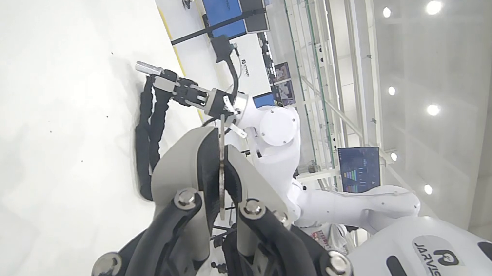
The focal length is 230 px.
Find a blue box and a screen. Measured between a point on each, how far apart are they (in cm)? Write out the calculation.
Blue box: at (218, 7), depth ~ 419.1 cm
Screen: at (360, 169), depth ~ 386.5 cm
Difference across the image ~ 377.8 cm
Depth difference = 419.1 - 386.5 = 32.6 cm
Total distance = sqrt(difference across the image**2 + depth difference**2) = sqrt(377.8**2 + 32.6**2) = 379.2 cm
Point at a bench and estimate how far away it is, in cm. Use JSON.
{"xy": [9, 23], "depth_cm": 24.2}
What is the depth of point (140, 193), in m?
0.403
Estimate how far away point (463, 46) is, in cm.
307.3
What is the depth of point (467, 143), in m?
3.364
